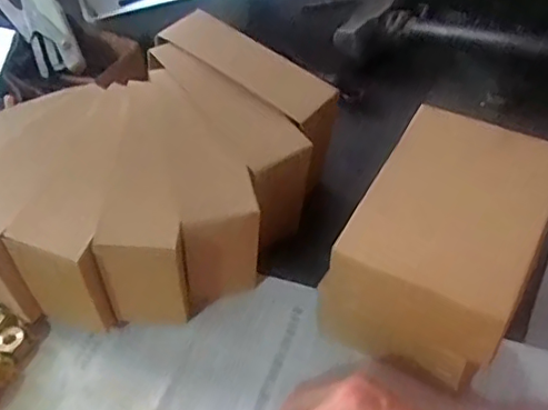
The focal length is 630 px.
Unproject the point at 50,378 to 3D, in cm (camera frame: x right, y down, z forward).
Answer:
(-17.1, 13.3, 48.1)

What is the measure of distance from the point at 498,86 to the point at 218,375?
0.406m

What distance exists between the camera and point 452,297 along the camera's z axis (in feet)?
1.238

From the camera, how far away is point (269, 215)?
0.493m

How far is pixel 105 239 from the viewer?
0.411m

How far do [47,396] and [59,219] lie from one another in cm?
14.6

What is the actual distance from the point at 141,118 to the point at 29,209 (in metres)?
0.106

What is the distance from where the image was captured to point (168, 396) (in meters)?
0.470

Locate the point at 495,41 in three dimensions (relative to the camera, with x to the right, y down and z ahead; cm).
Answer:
(22.0, -16.2, 62.1)

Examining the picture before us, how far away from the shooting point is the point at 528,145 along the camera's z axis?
1.493ft

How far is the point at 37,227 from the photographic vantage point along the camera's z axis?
16.41 inches

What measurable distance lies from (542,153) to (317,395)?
238 millimetres

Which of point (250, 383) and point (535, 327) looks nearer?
point (250, 383)

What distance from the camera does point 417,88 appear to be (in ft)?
2.221

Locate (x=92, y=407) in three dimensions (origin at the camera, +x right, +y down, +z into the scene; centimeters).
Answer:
(-13.5, 15.1, 46.5)

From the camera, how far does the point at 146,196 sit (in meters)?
0.442

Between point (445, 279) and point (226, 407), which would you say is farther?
point (226, 407)

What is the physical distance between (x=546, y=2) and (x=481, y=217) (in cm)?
33.9

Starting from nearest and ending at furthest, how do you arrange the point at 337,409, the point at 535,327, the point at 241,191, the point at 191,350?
1. the point at 337,409
2. the point at 241,191
3. the point at 191,350
4. the point at 535,327

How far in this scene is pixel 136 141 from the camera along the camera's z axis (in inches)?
18.30

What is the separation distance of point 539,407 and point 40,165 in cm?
40.3

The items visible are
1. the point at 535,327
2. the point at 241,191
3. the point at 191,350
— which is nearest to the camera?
the point at 241,191

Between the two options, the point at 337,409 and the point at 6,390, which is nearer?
the point at 337,409
